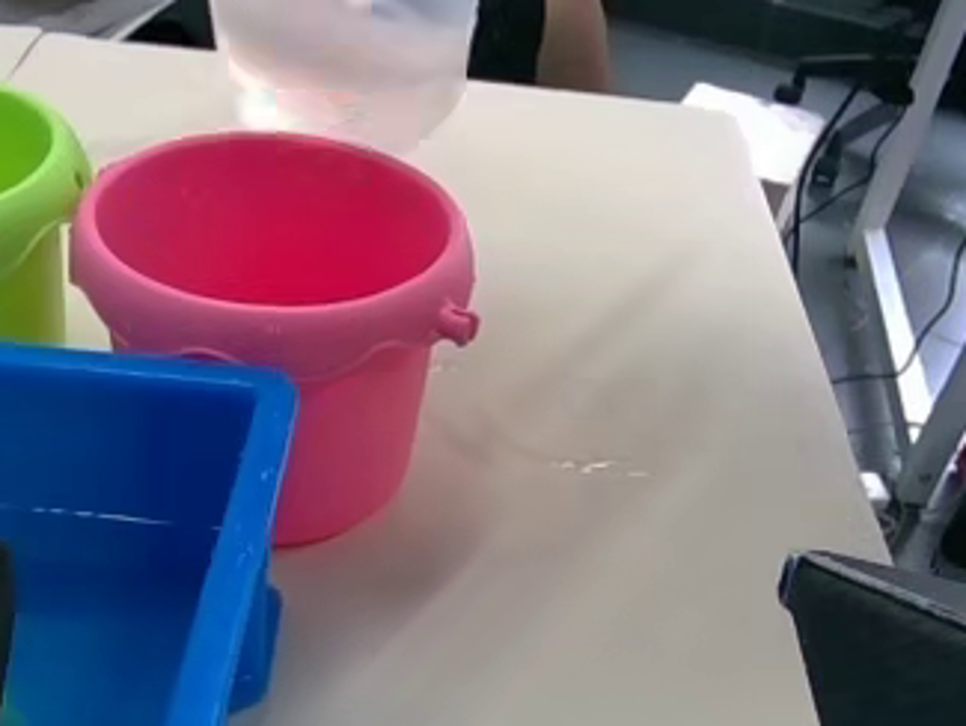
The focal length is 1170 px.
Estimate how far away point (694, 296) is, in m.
0.51
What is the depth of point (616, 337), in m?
0.47
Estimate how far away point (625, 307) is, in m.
0.49
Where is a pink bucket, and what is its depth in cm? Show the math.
Position in the image: (295, 254)
Edges: (175, 143), (415, 431)
Apparent span = sqrt((415 - 175)^2 + (431 - 143)^2) = 375 px
Actual span ≈ 12.0 cm
Distance from the camera = focal length * actual span / apparent span = 1170 * 12.0 / 375 = 37.4 cm
